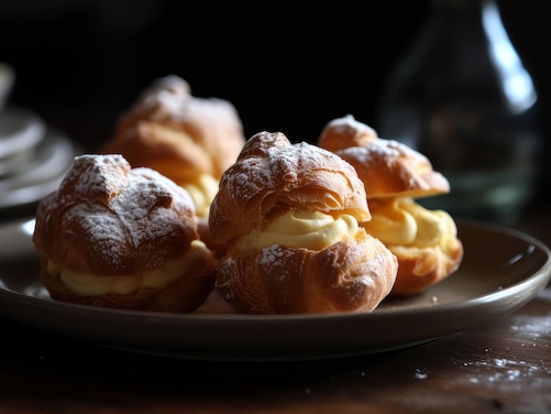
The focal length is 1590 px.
In this image, the depth of the golden brown pastry located at (297, 232) is roughly 60.6 cm.
Between the blurred pastry in background located at (399, 205) and the clear glass bottle located at (466, 97), the distance is 28.3 cm.
In this photo, of the blurred pastry in background located at (399, 205) and the clear glass bottle, the one closer to the camera is the blurred pastry in background.
